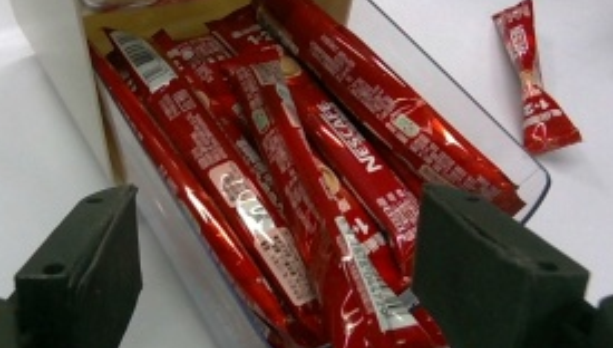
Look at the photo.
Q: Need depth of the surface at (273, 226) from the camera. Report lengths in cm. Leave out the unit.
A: 15.7
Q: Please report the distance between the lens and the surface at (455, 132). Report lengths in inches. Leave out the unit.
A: 7.7
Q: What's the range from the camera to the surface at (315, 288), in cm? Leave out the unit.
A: 14.6
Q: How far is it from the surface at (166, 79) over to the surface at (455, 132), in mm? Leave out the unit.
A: 113
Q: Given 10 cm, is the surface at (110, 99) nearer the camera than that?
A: Nope.
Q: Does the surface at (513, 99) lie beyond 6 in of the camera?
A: Yep.
